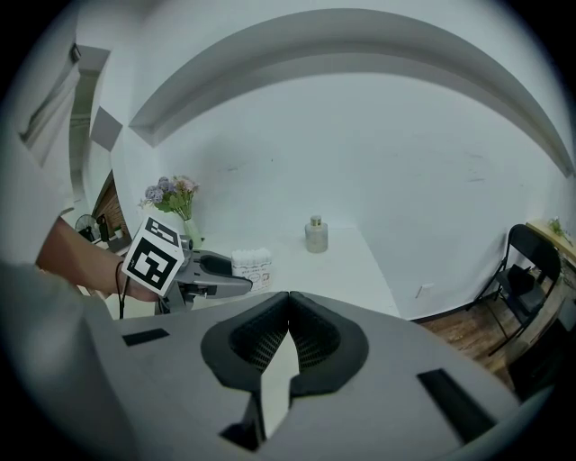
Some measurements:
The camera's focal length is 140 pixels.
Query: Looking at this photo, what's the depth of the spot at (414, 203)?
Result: roughly 39.3 cm
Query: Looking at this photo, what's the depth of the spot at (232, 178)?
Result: roughly 52.2 cm
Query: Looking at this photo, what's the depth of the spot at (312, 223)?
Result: roughly 37.8 cm
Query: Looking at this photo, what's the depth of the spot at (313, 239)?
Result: roughly 37.6 cm
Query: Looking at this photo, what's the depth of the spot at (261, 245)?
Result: roughly 48.0 cm
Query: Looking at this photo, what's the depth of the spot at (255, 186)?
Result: roughly 51.4 cm
